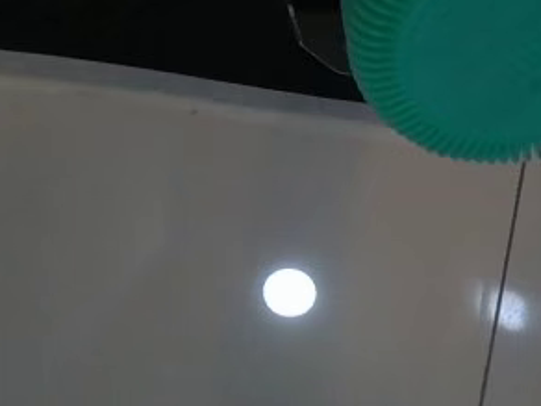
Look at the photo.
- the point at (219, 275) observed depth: 26.9 in
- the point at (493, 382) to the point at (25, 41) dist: 20.4 in
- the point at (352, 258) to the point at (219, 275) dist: 4.7 in
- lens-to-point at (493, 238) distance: 25.8 in
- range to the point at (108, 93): 25.2 in
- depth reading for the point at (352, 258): 26.4 in
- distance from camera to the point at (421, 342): 27.2 in
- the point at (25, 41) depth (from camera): 24.9 in
